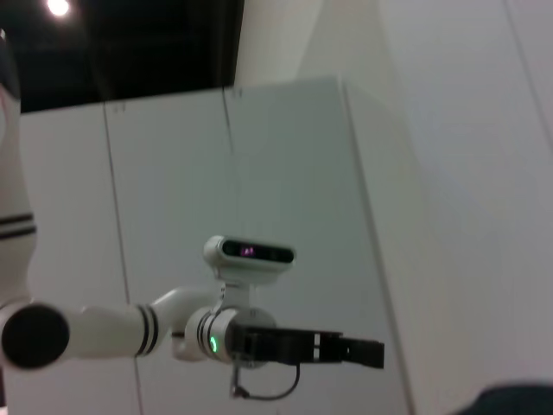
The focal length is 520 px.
In the depth comparison of the point at (318,29) and the point at (373,158), the closer one is the point at (373,158).
Between the point at (104,21) and the point at (327,379), the object deeper in the scene is the point at (104,21).
A string stretched from the point at (138,222) to the point at (327,379) would measure 69 cm.
From where the picture was taken, the point at (178,178) is about 151 cm away.
The camera sees the point at (82,201) at a depth of 150 cm.
